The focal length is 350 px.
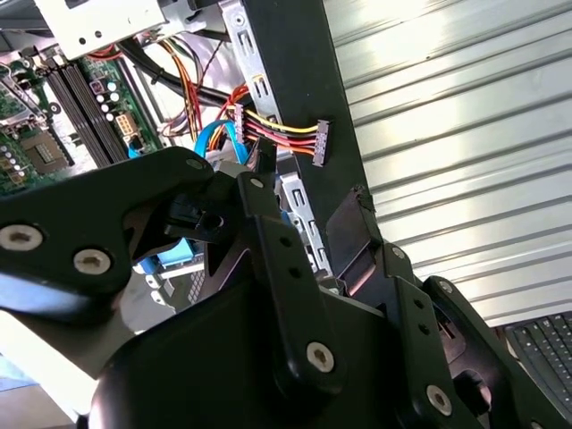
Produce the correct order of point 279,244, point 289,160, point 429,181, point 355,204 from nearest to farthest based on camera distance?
point 279,244 → point 355,204 → point 289,160 → point 429,181

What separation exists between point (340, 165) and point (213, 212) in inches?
4.41

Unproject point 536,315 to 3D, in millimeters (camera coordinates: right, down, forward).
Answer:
(340, 139, 472)

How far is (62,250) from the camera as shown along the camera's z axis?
6.3 cm

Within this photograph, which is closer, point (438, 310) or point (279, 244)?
point (279, 244)

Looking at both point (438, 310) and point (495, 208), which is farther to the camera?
point (495, 208)

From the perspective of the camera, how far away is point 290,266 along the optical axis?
82 millimetres

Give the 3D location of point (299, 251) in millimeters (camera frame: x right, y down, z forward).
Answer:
(4, 10, 89)

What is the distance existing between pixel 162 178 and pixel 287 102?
110 millimetres

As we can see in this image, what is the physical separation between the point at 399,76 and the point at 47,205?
0.34m

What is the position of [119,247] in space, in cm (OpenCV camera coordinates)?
(-3.3, 0.7, 7.0)

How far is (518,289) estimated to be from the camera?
0.45 m

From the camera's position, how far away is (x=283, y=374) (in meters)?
0.06

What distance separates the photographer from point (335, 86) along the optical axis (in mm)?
181

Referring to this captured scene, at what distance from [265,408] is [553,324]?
2.259 ft

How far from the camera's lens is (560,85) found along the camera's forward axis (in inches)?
13.25

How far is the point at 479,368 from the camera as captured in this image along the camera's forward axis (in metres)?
0.10

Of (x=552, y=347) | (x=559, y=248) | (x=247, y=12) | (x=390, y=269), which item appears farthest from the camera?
(x=552, y=347)

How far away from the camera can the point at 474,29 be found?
1.039 ft

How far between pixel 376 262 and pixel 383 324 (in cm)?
3.1

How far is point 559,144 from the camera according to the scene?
364 mm

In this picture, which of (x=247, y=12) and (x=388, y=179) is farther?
(x=388, y=179)

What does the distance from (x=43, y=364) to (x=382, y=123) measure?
1.160 feet
